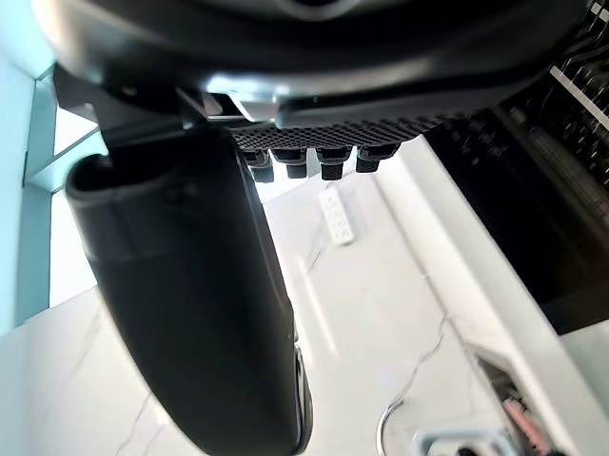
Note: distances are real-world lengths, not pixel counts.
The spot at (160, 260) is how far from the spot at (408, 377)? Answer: Approximately 0.912 m.
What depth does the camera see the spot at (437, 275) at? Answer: Approximately 0.619 m.
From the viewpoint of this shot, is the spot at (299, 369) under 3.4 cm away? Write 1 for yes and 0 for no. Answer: 0
